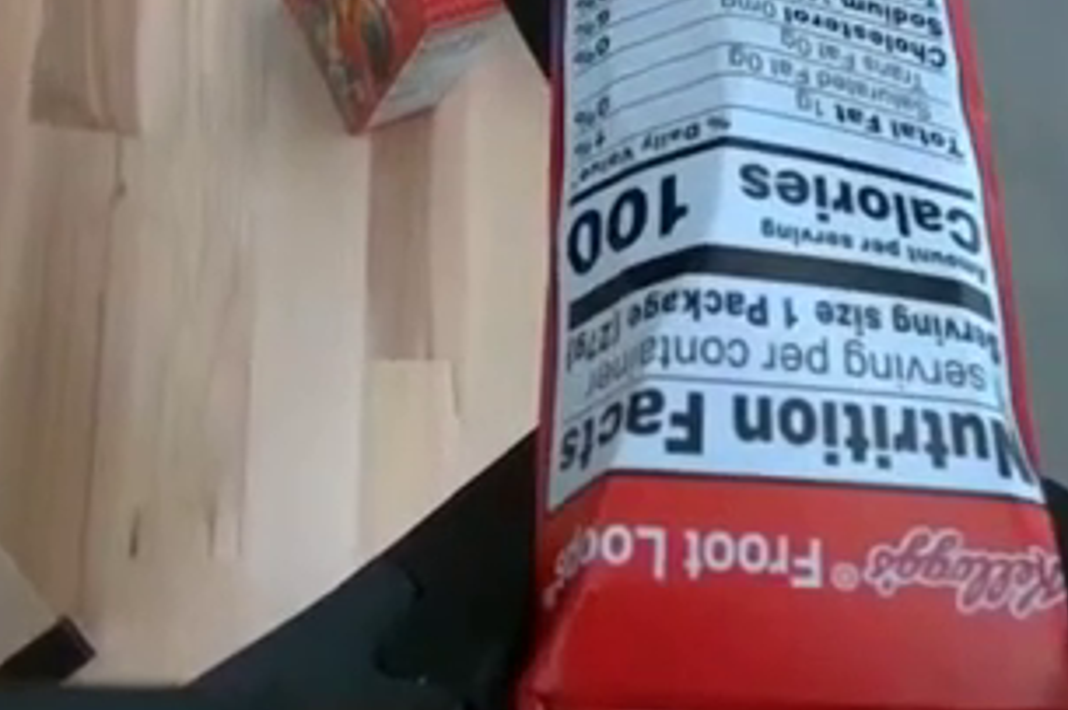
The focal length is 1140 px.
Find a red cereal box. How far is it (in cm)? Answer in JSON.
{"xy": [803, 634], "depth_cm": 6.4}
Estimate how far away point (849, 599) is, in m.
0.065
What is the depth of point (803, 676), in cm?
6.3
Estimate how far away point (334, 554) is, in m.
0.439
